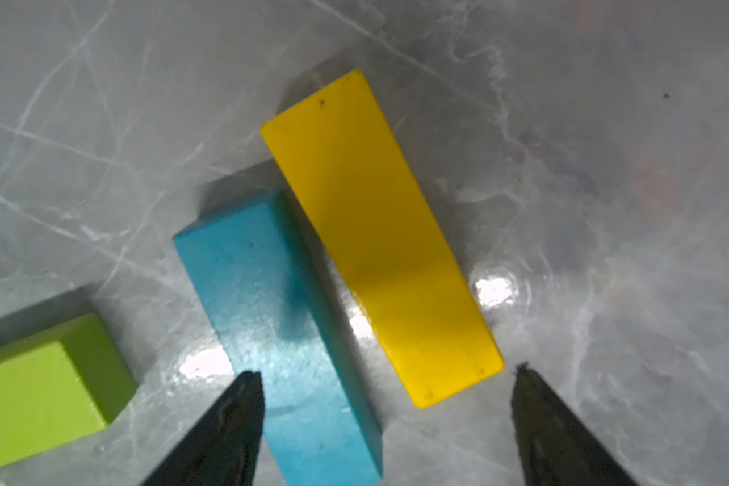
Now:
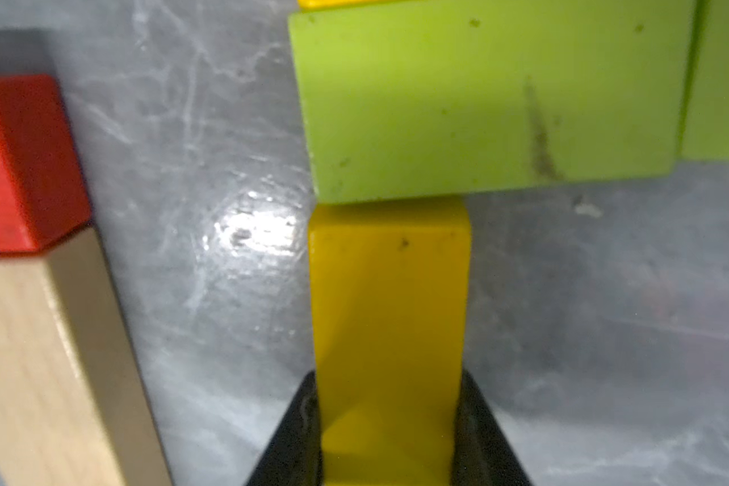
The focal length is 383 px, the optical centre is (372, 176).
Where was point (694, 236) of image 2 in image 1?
[53, 480]
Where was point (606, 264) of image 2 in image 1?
out of view
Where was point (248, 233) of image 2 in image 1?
out of view
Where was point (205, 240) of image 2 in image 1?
out of view
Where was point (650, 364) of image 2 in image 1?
out of view
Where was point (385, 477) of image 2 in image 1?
out of view
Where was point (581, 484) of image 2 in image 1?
out of view
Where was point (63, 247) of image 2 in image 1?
out of view
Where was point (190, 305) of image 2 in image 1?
out of view
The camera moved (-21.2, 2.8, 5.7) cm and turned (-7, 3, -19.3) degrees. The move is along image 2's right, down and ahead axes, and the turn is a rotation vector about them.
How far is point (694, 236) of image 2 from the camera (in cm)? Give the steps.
In image 1: (53, 480)
Lens distortion: small, but non-square pixels can throw off triangulation
Estimated depth ≈ 8.0 cm
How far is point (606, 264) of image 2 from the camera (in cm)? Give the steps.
In image 1: out of view, so can't triangulate
Estimated depth ≈ 8.3 cm
